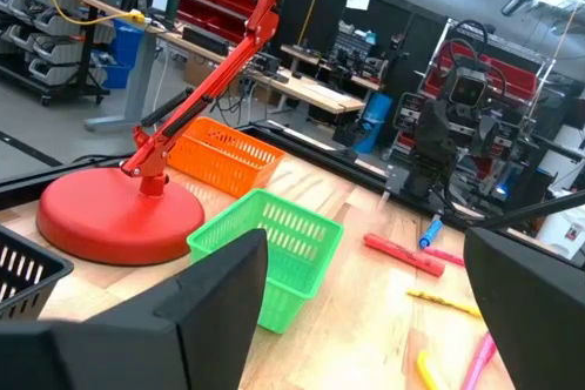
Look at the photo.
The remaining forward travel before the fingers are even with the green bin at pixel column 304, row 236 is 29.6 centimeters.
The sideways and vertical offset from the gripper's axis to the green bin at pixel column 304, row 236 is 4.7 centimeters left and 15.4 centimeters down.
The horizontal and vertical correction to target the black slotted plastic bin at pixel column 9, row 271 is 22.6 centimeters left and 8.5 centimeters down.
